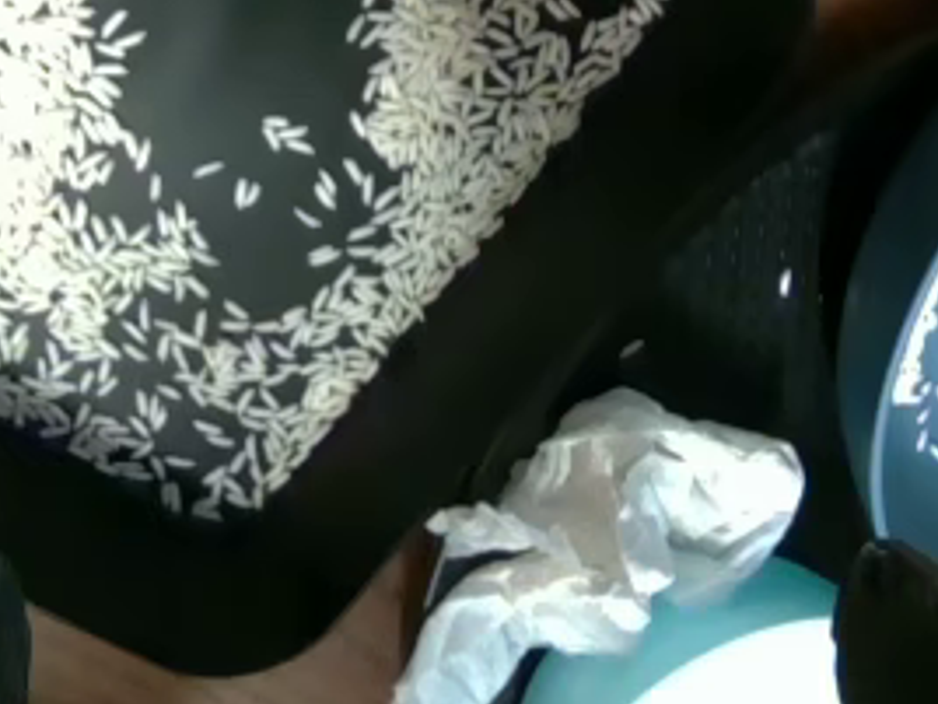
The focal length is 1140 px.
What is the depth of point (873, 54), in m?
0.264
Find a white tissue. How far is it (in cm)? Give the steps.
Location: (649, 502)
Opposite edges: (519, 469), (621, 649)
Span in the image = √((621 - 519)² + (649 - 469)²) = 207 px
Actual span ≈ 4.5 cm
Depth = focal length · actual span / span in the image = 1140 · 4.5 / 207 = 24.8 cm
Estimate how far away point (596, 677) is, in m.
0.243
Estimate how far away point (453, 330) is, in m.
0.248
